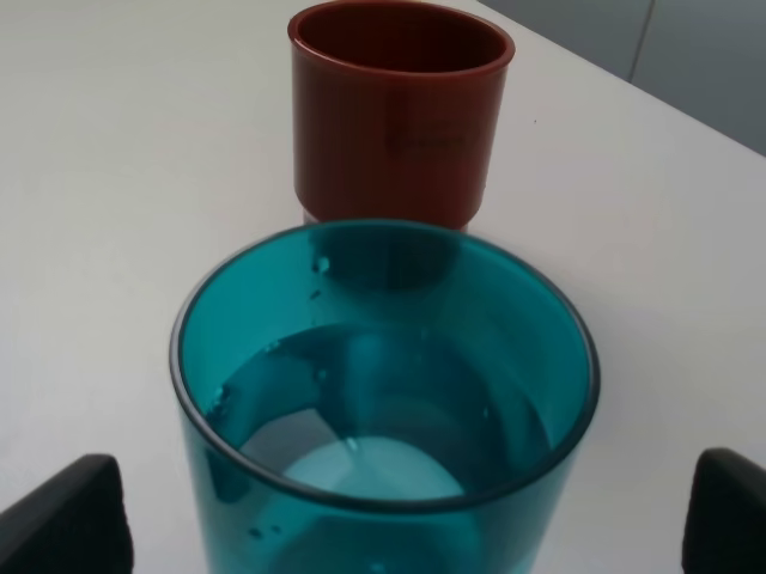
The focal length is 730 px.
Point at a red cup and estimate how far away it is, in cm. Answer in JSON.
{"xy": [400, 80], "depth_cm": 23.4}
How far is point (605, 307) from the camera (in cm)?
29.8
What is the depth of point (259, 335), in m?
0.15
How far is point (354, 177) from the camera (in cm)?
26.4
